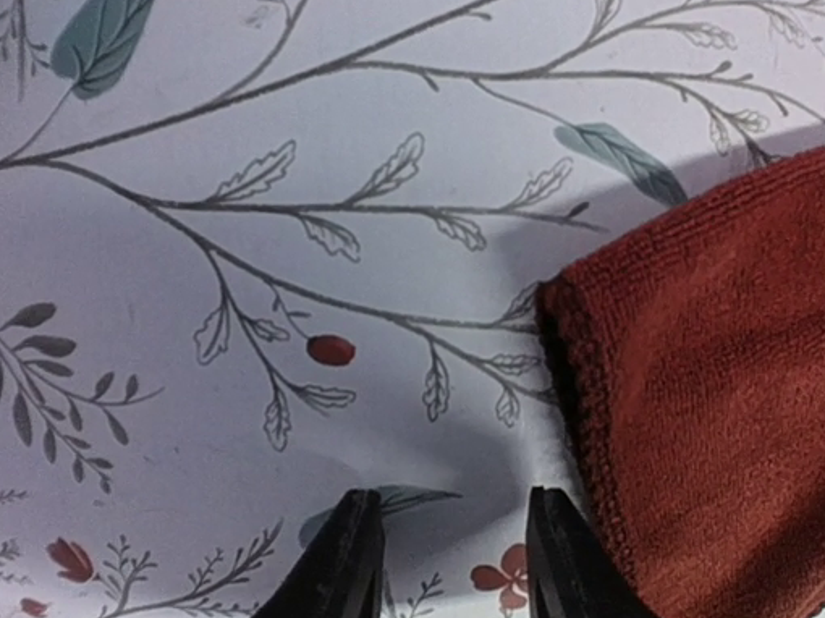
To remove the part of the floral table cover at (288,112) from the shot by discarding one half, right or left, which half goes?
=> left
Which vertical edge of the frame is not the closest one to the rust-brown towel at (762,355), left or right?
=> left
